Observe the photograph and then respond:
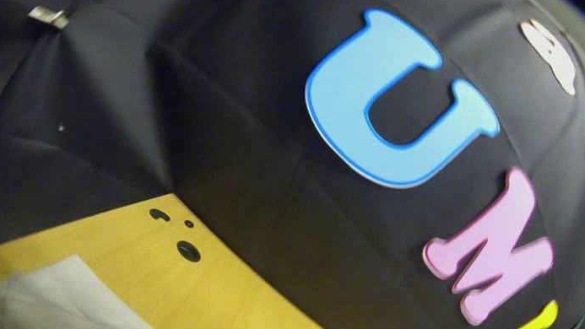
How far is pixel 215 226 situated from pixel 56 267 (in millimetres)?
394

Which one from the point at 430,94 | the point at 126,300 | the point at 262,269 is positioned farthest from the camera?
the point at 262,269

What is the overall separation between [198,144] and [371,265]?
17.08 inches

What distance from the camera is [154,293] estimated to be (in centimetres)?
28.7

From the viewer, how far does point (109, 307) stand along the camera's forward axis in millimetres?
205

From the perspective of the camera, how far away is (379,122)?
403 millimetres

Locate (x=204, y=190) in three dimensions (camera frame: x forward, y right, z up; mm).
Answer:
(551, -187, -59)

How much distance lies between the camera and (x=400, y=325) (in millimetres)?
475

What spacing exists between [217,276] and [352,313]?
318mm

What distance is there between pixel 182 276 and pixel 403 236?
387 millimetres

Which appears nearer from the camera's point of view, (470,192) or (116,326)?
(116,326)

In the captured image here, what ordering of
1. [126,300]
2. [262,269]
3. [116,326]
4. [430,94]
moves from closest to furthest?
[116,326] → [126,300] → [430,94] → [262,269]

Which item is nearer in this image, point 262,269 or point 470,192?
point 470,192

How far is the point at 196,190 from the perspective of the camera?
561 mm

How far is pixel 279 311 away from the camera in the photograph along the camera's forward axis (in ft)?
1.614

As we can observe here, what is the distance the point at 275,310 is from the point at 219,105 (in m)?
0.483

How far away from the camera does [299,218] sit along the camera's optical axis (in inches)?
19.24

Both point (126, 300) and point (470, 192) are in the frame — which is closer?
point (126, 300)

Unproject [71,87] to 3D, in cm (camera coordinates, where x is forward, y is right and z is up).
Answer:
(39.5, -43.1, 21.3)

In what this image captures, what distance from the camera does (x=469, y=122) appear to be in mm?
393

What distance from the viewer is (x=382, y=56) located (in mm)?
394

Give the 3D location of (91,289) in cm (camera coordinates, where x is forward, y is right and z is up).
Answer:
(20.6, -22.3, -14.6)

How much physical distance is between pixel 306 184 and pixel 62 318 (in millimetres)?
418
